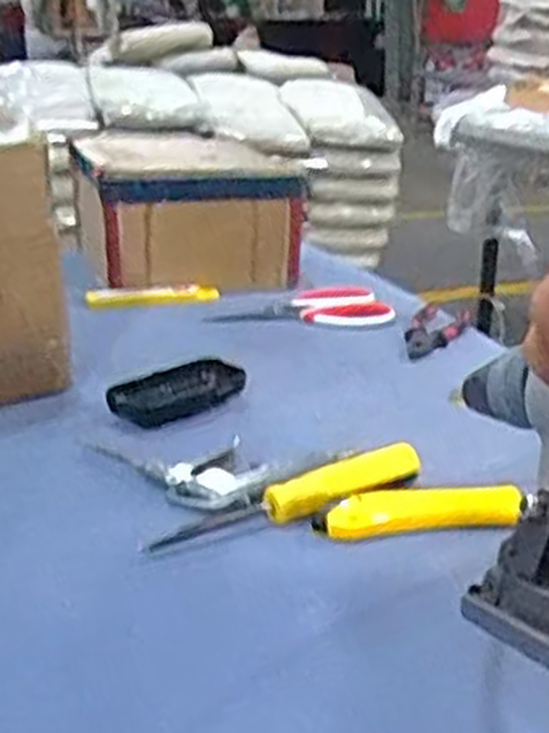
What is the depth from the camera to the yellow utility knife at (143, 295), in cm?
99.3
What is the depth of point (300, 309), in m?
0.978
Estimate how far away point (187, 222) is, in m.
0.996
